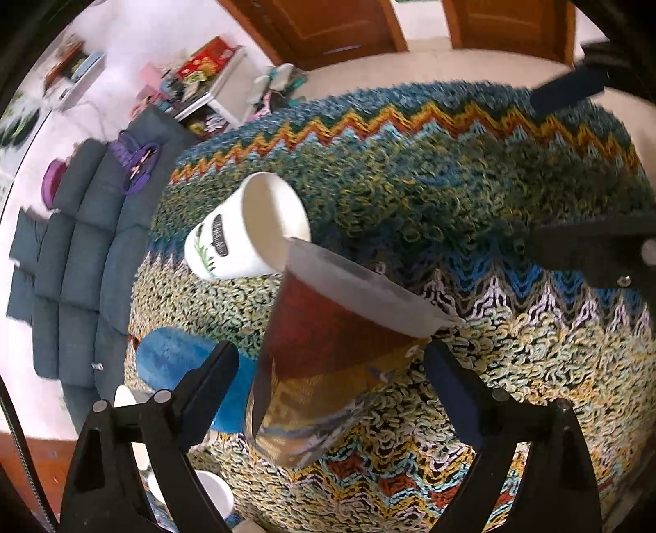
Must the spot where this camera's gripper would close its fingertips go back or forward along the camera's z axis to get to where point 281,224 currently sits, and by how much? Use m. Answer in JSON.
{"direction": "forward", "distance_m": 0.058}

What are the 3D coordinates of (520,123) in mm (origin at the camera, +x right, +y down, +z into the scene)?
(160, -126, 136)

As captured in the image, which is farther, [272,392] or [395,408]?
[395,408]

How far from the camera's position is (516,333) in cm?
11.6

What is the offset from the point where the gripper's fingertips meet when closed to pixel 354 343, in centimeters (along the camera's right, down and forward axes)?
(0.9, -1.1, -4.8)

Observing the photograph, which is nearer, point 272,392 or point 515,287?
point 272,392

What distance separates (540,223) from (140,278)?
0.473m

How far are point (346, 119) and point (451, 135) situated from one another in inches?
4.00

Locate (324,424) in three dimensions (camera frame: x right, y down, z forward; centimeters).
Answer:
(-0.2, 6.4, 9.3)

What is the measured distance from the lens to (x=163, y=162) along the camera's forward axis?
42.24 inches

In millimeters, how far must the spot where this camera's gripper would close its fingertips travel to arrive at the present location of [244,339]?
94

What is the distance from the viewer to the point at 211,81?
1043 mm

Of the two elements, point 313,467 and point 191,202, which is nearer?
point 313,467

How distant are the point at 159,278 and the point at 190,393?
0.901 feet

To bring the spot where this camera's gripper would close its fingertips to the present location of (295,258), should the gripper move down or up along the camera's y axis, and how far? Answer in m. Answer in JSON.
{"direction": "up", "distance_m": 0.040}

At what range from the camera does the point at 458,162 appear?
15.3 cm

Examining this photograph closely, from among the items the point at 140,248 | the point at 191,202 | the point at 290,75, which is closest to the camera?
the point at 191,202

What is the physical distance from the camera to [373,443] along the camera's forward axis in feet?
0.438

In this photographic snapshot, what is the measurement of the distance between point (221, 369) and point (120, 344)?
1361mm

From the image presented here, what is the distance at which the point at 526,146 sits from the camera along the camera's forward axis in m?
0.131

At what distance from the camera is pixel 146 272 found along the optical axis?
302mm

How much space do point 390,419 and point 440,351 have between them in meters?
0.070

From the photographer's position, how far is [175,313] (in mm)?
246

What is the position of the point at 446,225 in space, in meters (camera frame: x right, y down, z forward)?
(0.076, -0.032, 0.149)

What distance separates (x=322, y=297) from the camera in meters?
0.083

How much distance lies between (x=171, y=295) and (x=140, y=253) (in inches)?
42.65

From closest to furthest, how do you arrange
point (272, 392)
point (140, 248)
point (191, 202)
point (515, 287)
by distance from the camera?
point (272, 392) → point (515, 287) → point (191, 202) → point (140, 248)
